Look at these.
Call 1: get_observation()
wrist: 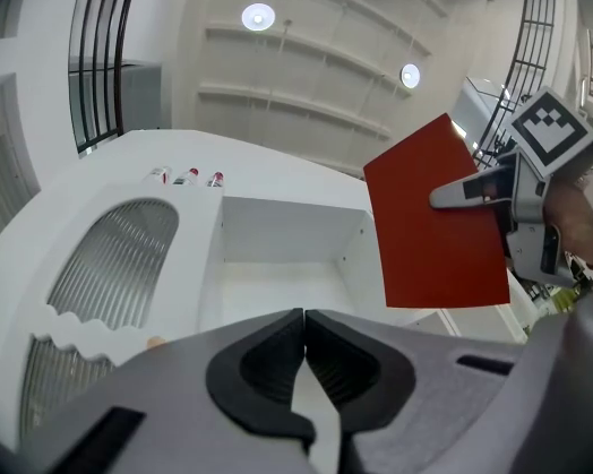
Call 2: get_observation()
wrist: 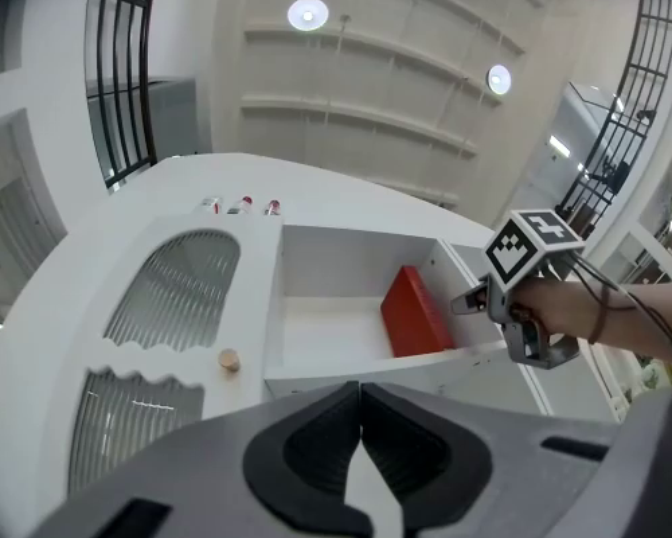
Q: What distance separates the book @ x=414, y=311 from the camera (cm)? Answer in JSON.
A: {"answer_cm": 41.7}
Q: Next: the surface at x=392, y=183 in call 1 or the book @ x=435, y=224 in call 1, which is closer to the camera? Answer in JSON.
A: {"answer": "book @ x=435, y=224 in call 1"}
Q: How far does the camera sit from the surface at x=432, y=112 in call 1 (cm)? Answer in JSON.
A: {"answer_cm": 311.6}
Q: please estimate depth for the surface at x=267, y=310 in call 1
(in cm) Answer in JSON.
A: {"answer_cm": 45.4}
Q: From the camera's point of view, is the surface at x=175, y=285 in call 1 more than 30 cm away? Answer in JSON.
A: {"answer": false}
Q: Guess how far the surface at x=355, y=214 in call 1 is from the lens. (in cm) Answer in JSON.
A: {"answer_cm": 48.5}
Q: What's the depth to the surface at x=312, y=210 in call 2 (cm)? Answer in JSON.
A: {"answer_cm": 108.5}
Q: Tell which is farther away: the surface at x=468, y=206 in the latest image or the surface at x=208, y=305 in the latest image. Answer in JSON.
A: {"answer": "surface at x=468, y=206 in the latest image"}
